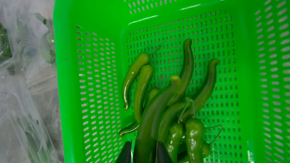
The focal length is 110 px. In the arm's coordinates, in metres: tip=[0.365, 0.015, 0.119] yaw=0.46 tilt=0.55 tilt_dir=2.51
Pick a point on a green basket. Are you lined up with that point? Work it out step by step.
Green basket: at (69, 71)
Going straight down, the gripper lands at: (148, 147)
Error right in the picture ≈ -0.099 m
Error up in the picture ≈ 0.066 m
Picture right, in the arm's axes = (cos(yaw), sin(yaw)) = (cos(0.46), sin(0.46)) = (0.896, 0.444)
Picture up, in the arm's axes = (-sin(yaw), cos(yaw)) = (-0.444, 0.896)
Move = error right · picture right + error up · picture up = -0.099 · (0.896, 0.444) + 0.066 · (-0.444, 0.896) = (-0.118, 0.015) m
New position = tip + move = (0.365, 0.015) + (-0.118, 0.015) = (0.247, 0.030) m
Length of the move = √((-0.118)² + 0.015²) = 0.119 m
Lined up (within 0.02 m)? 0.119 ≥ 0.02, so no
